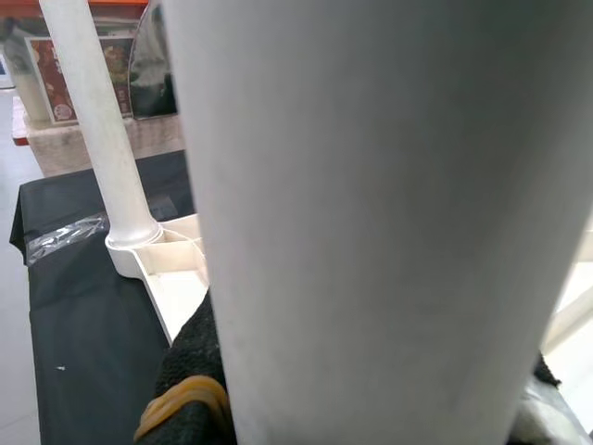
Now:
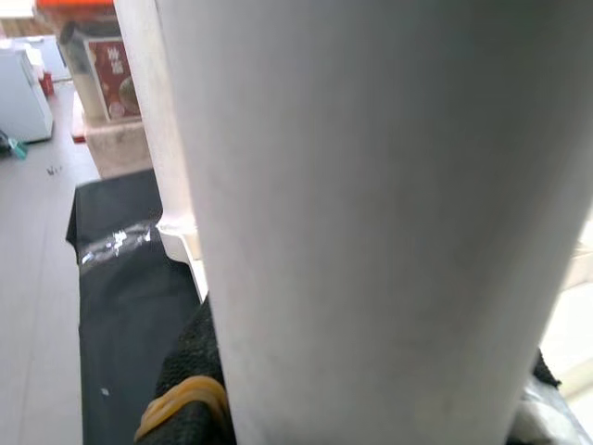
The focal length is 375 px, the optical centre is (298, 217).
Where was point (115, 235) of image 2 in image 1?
[66, 228]
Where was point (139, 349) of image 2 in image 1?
[95, 326]
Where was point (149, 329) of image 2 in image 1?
[105, 308]
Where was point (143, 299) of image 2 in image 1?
[97, 283]
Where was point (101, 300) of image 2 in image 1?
[53, 286]
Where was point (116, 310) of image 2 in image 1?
[69, 294]
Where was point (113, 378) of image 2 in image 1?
[68, 354]
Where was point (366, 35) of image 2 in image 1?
out of view
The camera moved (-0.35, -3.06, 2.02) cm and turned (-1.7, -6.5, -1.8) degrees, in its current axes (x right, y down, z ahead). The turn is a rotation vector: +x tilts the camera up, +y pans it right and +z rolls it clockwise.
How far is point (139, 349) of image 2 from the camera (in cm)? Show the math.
Match in image 1: (95, 326)
Lens distortion: small
Without the rotation = (95, 326) rotated by (1.7, 6.5, 1.8) degrees = (145, 303)
Shift in y = 303 - 349 = -46 px
Pixels from centre = 303 - 217 = 86 px
Depth = (focal length * move down - pixels from centre * move ahead) / shift = (375 * (-3.06) - 86 * 2.02) / (-46) = (-1147.5 - 173.72) / (-46) = -1321.22 / (-46) = 28.7 cm
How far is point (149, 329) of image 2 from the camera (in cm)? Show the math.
Match in image 1: (105, 308)
Lens distortion: small
Without the rotation = (105, 308) rotated by (1.7, 6.5, 1.8) degrees = (155, 287)
Shift in y = 287 - 329 = -42 px
Pixels from centre = 287 - 217 = 70 px
Depth = (focal length * move down - pixels from centre * move ahead) / shift = (375 * (-3.06) - 70 * 2.02) / (-42) = (-1147.5 - 141.4) / (-42) = -1288.9 / (-42) = 30.7 cm
